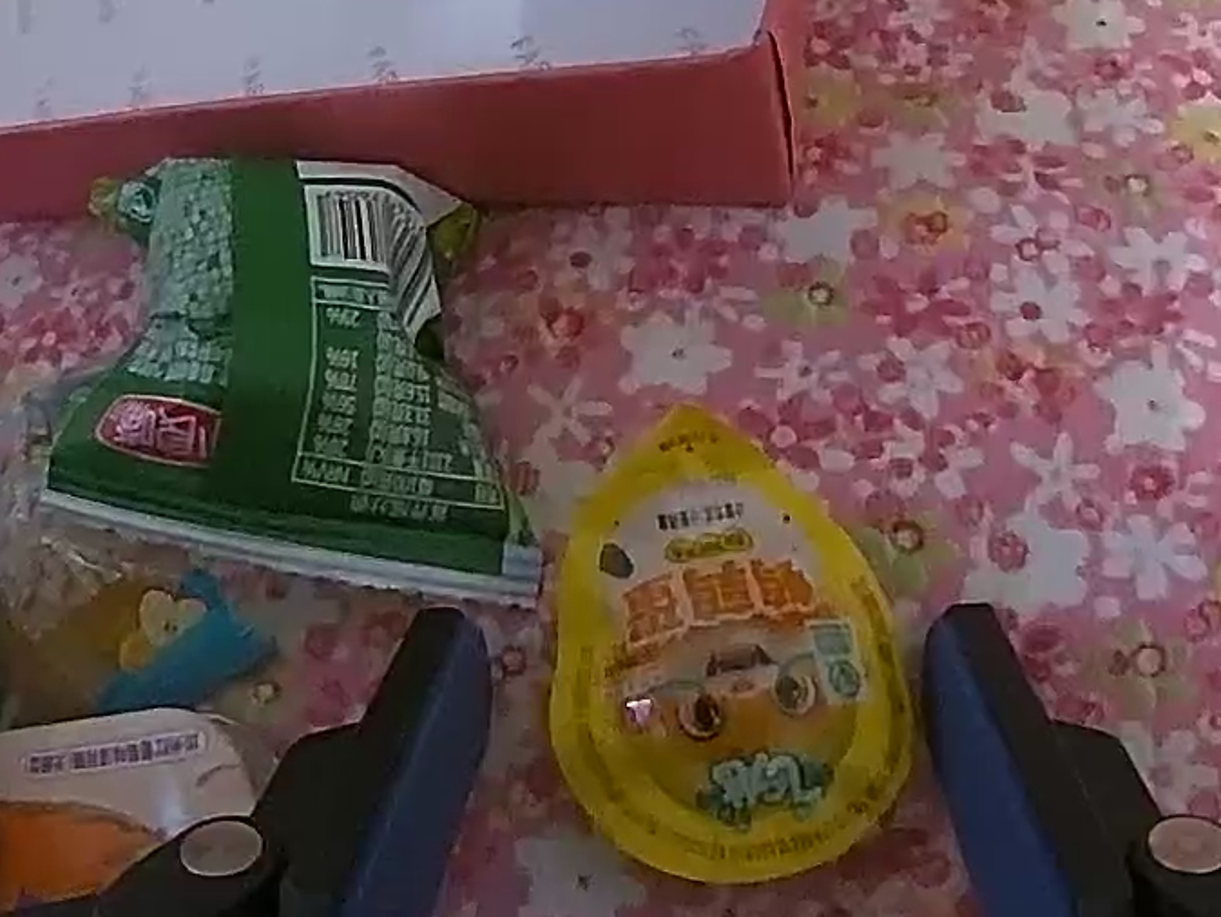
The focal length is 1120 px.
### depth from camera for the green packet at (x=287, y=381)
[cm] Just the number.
11.3

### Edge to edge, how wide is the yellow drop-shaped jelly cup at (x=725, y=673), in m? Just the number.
0.035

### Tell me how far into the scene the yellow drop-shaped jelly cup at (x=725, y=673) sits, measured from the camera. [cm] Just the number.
10.4

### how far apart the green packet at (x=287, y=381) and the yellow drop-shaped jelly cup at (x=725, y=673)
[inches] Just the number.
2.2

